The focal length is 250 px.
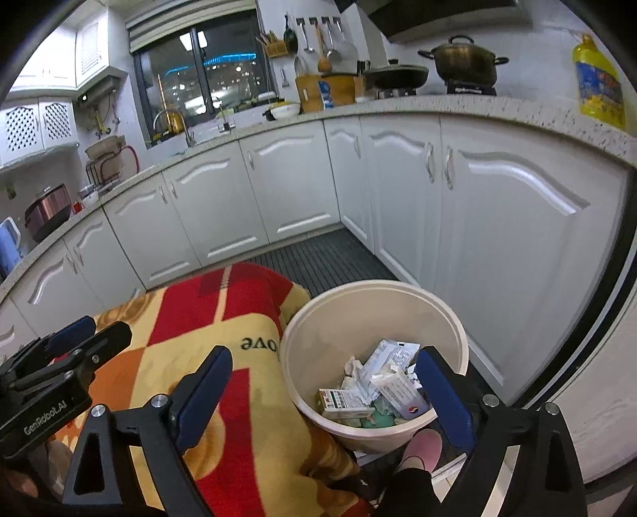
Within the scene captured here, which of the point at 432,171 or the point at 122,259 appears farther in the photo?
the point at 122,259

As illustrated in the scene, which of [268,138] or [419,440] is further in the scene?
[268,138]

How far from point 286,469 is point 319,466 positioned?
0.494ft

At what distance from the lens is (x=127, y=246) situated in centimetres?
115.5

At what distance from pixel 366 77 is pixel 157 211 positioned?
1.287 metres

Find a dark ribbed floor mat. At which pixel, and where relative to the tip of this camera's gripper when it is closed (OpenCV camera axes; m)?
[330, 254], offset (0.052, -0.189, 1.205)

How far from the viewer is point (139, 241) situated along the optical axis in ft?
3.848

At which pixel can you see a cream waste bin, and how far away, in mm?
(318,330), 421 mm

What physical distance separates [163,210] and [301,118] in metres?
0.907

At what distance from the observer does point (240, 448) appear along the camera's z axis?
0.172 meters

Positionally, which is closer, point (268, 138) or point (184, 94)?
point (268, 138)

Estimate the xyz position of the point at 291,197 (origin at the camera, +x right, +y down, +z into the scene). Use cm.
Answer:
(-16.5, -48.7, 134.1)

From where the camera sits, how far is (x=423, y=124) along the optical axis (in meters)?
0.488

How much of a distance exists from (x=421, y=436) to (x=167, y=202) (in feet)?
4.949

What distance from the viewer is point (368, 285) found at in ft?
1.374

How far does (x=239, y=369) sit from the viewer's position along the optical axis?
0.796ft

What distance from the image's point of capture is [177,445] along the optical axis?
53 mm

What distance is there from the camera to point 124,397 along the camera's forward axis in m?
0.220

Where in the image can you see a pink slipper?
(421, 447)

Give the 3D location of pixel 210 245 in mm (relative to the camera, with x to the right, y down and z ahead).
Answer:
(-655, -224, 1357)
